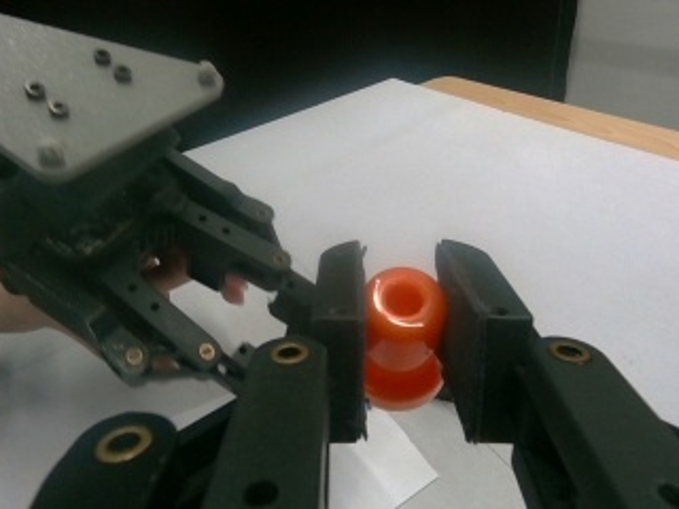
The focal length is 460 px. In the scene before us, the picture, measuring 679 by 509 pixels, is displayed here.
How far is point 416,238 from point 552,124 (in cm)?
26.0

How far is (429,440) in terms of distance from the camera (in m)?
0.21

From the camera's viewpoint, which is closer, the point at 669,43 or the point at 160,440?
the point at 160,440

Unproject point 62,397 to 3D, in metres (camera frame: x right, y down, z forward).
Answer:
(-0.157, 0.082, 0.268)

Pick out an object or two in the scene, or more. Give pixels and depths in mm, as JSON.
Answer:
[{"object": "orange bottle", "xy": [402, 336], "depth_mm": 90}]

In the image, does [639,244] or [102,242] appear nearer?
[102,242]

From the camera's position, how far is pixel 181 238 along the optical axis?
0.18m

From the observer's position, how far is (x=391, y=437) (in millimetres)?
214

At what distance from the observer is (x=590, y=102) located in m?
1.58

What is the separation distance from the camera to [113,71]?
127mm

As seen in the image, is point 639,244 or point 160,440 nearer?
point 160,440

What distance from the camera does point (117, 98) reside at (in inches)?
4.88

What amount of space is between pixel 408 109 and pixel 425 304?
1.561 feet

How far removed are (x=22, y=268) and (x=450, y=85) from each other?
592 mm

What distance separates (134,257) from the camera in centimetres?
16.6

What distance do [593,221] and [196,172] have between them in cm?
27.1

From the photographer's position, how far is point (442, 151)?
436 millimetres

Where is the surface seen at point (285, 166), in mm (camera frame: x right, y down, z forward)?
(-53, -88, 462)
